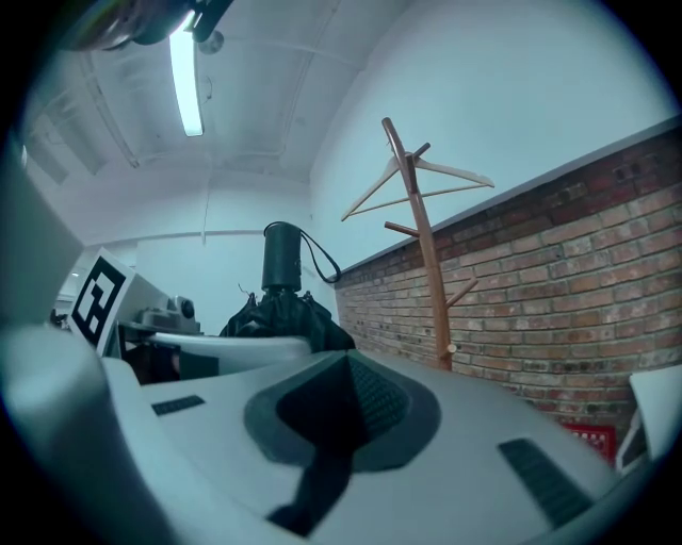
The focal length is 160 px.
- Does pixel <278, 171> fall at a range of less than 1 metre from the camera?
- No.
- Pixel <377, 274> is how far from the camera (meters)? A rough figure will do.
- Pixel <377, 274> lies at roughly 1.2 metres from the camera.
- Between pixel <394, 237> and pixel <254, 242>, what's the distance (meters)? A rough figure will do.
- The 3D distance between pixel <394, 237> and pixel <254, 242> comes to 1.8 metres.
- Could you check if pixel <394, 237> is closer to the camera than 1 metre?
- Yes.
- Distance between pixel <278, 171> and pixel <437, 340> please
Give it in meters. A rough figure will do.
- The straight-line distance between pixel <278, 171> and pixel <437, 340> is 2.8 metres.
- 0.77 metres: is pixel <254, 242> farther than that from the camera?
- Yes.
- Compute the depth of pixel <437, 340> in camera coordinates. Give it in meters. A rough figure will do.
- Pixel <437, 340> is at a depth of 0.3 metres.
